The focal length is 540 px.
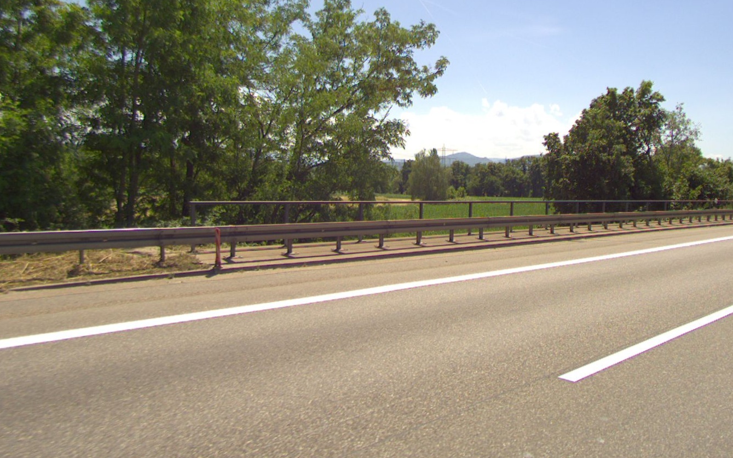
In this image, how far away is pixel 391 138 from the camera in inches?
697

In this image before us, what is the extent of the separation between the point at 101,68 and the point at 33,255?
7.47 metres

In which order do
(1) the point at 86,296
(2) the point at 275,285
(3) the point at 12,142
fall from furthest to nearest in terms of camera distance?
(3) the point at 12,142
(2) the point at 275,285
(1) the point at 86,296

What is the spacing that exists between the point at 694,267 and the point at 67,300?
11165 millimetres

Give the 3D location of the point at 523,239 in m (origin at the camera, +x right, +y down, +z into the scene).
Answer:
(4.58, 0.29, 15.82)

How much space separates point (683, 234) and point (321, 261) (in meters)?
14.9

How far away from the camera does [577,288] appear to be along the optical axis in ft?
28.1

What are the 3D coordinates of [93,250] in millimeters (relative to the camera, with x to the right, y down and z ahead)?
(-4751, 360, 9531)

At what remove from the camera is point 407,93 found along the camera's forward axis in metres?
19.6

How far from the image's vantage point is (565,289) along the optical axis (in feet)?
28.0

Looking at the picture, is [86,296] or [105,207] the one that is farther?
[105,207]

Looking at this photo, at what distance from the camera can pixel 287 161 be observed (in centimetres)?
1842

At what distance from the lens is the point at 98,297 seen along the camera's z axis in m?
7.42

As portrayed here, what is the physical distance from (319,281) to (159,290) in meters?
2.44

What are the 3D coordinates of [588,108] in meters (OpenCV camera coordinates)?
(18.15, -9.50, 43.92)

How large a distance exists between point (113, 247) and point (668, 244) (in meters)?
14.5

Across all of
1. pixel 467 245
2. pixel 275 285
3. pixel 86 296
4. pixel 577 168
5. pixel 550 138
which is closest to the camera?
pixel 86 296

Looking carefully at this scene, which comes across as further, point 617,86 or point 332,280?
point 617,86

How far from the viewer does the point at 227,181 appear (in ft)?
65.3

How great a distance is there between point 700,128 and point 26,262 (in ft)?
162

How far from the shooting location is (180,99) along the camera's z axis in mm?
17343

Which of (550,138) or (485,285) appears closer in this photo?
(485,285)

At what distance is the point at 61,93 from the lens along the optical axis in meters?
15.4
